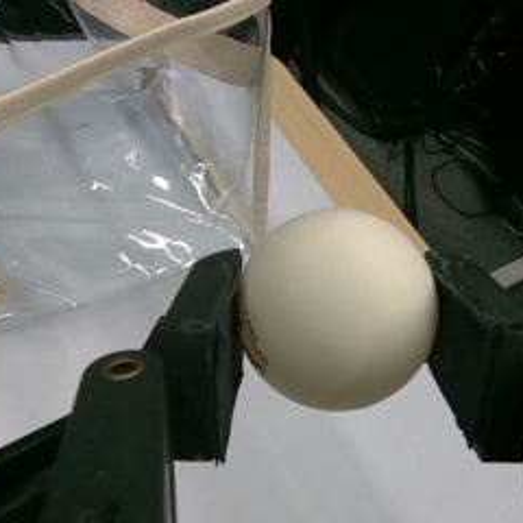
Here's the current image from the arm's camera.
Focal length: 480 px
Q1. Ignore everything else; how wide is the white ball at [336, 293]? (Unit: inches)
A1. A grasp on the white ball at [336, 293] requires a jaw opening of about 1.4 in.

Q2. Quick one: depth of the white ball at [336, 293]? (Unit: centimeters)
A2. Seen from the camera, the white ball at [336, 293] lies at a depth of 8.3 cm.

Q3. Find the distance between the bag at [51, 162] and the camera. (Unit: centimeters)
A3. From the viewpoint of this photo, the bag at [51, 162] is 37.2 cm away.

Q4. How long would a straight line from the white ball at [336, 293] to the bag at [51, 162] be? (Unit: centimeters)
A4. A string stretched from the white ball at [336, 293] to the bag at [51, 162] would measure 36.0 cm.

